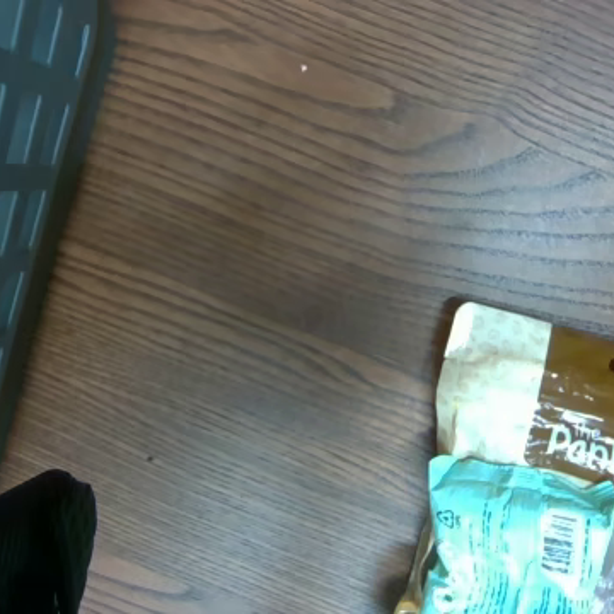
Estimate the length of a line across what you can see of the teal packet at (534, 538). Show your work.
Real span ≈ 7.3 cm
Edge pixels: (435, 534), (608, 542)
Span in the image = √((608 - 435)² + (542 - 534)²) = 173 px
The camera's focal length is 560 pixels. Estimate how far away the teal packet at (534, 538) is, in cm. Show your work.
Depth = focal length · real span / span in the image = 560 · 7.3 / 173 = 23.6 cm
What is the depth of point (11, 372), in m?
0.270
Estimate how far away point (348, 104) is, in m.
0.257
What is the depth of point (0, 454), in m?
0.300
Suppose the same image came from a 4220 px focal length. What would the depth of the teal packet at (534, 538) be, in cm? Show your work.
Depth = focal length · real span / span in the image = 4220 · 7.3 / 173 = 178.1 cm
